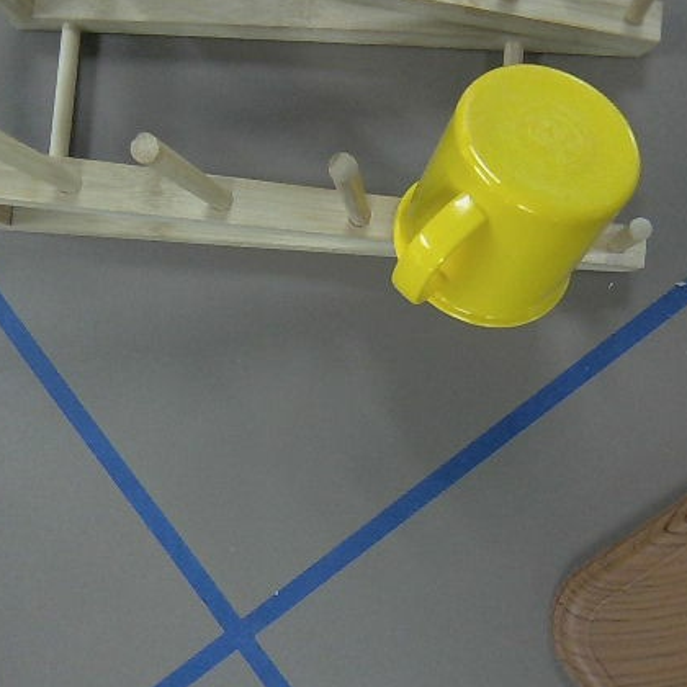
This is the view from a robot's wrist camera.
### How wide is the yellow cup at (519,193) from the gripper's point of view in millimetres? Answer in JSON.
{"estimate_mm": 63}

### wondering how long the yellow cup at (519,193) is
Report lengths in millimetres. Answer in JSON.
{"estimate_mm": 94}

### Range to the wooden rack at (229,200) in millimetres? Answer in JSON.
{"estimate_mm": 299}

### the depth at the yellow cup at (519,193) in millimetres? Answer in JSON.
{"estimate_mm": 241}

